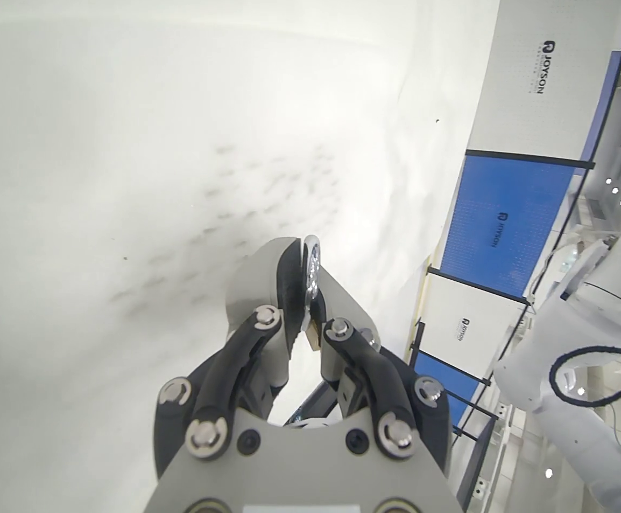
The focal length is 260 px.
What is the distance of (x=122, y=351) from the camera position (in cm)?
10.7

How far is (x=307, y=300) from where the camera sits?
11.5cm

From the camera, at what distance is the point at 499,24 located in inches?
77.43

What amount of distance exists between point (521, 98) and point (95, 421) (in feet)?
10.201

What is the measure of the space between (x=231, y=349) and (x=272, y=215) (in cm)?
8.7

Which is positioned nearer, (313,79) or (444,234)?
(313,79)

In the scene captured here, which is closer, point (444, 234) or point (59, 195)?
point (59, 195)

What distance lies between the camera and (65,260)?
83 mm

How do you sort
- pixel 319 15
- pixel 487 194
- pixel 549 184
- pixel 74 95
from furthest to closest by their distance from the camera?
pixel 487 194 → pixel 549 184 → pixel 319 15 → pixel 74 95

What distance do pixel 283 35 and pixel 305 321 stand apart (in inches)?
5.26

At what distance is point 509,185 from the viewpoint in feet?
8.086

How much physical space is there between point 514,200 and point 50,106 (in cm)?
324.7

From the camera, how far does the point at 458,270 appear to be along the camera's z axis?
3.217 m

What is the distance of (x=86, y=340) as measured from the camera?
9.5 cm

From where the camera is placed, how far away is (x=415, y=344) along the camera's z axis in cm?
448.2

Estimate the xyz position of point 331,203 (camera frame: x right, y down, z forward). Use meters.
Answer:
(0.016, -0.039, 0.193)

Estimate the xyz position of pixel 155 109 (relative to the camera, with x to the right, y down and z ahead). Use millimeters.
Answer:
(-55, -52, 90)

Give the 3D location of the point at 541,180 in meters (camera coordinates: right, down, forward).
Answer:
(2.130, -0.700, 2.270)

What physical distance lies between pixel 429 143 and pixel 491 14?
0.247 metres

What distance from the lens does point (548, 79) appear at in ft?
6.298

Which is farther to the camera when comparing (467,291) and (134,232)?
(467,291)

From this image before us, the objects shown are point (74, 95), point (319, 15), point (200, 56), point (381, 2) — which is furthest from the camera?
point (381, 2)

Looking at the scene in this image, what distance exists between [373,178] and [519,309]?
12.086 feet
